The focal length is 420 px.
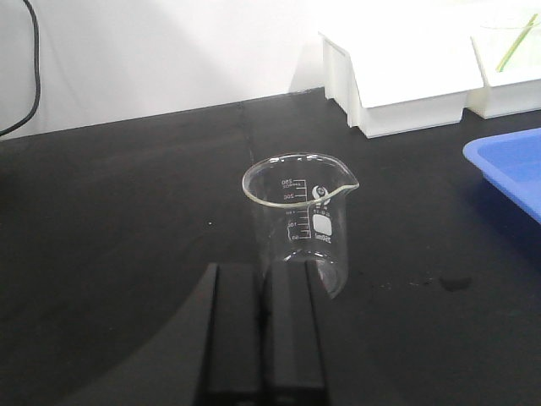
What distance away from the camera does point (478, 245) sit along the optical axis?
355 millimetres

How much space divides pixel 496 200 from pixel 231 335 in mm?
400

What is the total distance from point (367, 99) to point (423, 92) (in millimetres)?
70

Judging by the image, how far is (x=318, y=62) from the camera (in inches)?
30.23

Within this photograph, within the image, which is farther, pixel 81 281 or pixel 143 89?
pixel 143 89

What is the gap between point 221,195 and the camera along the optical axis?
1.590 feet

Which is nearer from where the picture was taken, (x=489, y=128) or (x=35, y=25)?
(x=489, y=128)

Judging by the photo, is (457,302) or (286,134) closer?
(457,302)

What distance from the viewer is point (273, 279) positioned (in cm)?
9.7

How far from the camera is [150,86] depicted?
29.48 inches

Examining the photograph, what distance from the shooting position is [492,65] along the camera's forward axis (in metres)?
0.527

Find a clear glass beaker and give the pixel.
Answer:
(302,222)

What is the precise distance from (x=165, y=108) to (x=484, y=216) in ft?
1.870

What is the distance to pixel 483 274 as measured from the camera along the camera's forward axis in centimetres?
32.6

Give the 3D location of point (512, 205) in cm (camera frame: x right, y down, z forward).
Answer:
(23.5, 1.7, 39.7)

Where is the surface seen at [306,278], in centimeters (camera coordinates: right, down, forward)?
(1.0, 2.2, 9.9)

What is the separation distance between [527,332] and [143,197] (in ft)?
1.316

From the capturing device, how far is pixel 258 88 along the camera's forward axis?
2.544 feet
